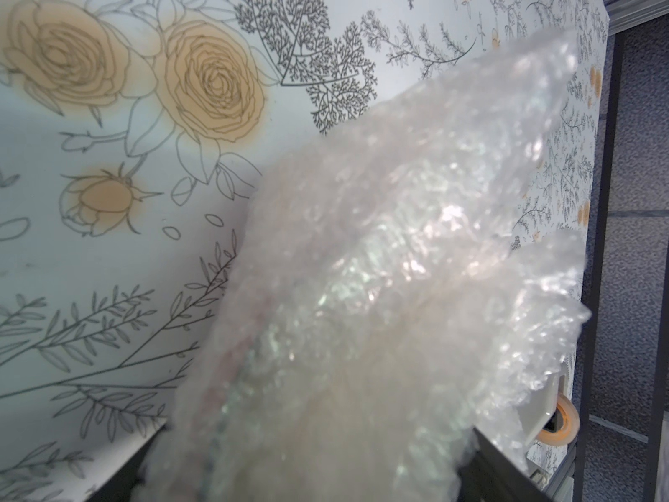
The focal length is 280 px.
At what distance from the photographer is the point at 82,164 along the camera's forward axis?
0.078 meters

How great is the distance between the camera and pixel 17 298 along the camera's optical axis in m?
0.071

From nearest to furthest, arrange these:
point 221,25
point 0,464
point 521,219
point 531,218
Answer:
point 0,464 < point 221,25 < point 521,219 < point 531,218

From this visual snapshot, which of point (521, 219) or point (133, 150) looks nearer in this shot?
point (133, 150)

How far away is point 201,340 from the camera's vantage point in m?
0.104

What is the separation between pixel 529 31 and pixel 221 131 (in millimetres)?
349

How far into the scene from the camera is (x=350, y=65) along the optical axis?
0.144 m

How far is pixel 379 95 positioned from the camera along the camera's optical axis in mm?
160

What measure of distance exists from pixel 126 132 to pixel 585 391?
30.81 inches

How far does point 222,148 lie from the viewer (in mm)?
105

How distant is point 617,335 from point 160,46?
2.453 feet

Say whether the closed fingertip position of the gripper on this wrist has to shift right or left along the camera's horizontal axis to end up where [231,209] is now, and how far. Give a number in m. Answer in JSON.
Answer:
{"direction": "left", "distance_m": 0.034}

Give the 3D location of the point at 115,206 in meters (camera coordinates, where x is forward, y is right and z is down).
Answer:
(0.084, -0.070, -0.013)

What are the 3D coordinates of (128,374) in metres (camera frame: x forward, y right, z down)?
(0.089, -0.069, 0.039)

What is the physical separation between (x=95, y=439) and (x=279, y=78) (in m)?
0.140

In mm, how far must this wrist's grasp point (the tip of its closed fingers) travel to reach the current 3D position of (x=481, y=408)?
59

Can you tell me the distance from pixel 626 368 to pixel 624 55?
0.520 m

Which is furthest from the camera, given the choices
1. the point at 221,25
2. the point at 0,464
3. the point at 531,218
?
the point at 531,218

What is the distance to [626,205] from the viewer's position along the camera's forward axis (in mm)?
539

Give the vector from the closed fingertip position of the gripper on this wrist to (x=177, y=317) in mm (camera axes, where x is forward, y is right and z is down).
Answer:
(3, -49, -27)

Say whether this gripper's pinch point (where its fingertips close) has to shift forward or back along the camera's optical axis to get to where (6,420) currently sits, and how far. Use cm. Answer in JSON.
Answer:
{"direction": "back", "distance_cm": 2.4}

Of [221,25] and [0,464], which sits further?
[221,25]

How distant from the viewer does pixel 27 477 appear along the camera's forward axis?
0.244 feet

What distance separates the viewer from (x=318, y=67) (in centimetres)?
13.2

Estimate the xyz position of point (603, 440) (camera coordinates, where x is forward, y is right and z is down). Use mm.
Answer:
(556, 488, 323)

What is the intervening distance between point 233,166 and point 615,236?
69.9 cm

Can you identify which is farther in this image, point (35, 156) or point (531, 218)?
point (531, 218)
